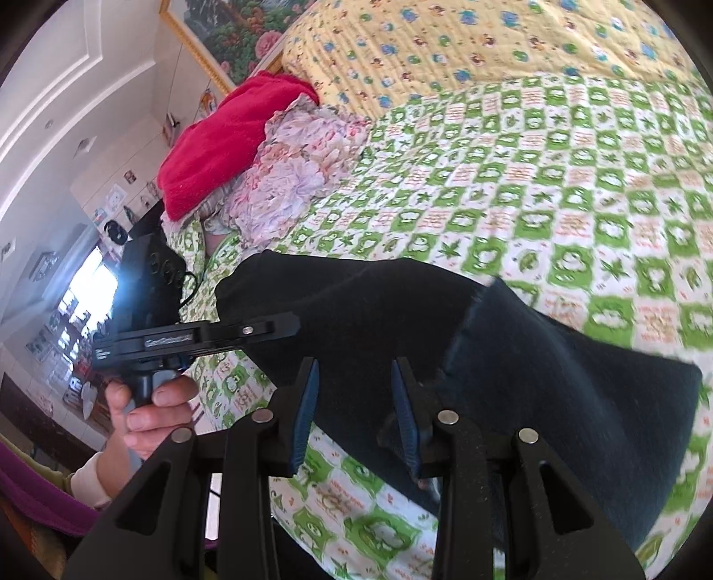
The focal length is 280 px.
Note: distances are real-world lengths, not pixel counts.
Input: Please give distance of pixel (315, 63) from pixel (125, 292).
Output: 707 millimetres
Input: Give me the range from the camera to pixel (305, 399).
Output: 90 millimetres
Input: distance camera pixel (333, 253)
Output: 377 millimetres
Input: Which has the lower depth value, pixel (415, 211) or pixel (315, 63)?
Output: pixel (415, 211)
